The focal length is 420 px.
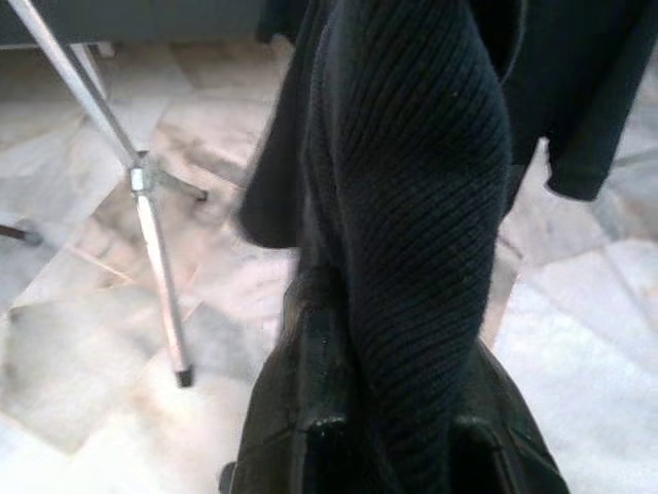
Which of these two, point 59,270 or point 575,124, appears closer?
point 575,124

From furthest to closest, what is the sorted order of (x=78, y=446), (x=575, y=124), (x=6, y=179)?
(x=6, y=179)
(x=78, y=446)
(x=575, y=124)

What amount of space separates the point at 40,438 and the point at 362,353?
0.85m

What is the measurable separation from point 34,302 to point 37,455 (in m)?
0.30

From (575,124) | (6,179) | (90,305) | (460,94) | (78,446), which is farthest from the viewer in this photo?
(6,179)

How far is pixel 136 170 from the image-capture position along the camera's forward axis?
62.0 cm

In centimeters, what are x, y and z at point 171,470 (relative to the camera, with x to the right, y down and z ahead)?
(-26.1, 36.0, 67.2)

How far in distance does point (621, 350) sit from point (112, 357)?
3.240 ft

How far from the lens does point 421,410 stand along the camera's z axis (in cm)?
5.5

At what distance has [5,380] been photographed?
29.50 inches

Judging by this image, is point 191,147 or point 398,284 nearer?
point 398,284

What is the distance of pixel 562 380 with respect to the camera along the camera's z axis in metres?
0.79

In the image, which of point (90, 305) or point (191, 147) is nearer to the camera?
point (90, 305)

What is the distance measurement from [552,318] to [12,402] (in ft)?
3.37

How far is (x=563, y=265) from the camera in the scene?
933 millimetres

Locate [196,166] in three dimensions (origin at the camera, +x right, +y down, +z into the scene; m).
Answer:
(-0.349, -0.209, 1.072)

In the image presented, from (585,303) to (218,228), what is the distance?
816 mm

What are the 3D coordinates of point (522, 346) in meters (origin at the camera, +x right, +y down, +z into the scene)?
(0.375, 0.194, 0.822)

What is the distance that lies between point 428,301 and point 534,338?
0.89 metres

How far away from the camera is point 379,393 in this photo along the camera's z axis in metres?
0.06

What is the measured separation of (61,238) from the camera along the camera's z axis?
0.92 metres

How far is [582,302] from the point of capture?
88.3cm

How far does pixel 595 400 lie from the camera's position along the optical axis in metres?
0.77
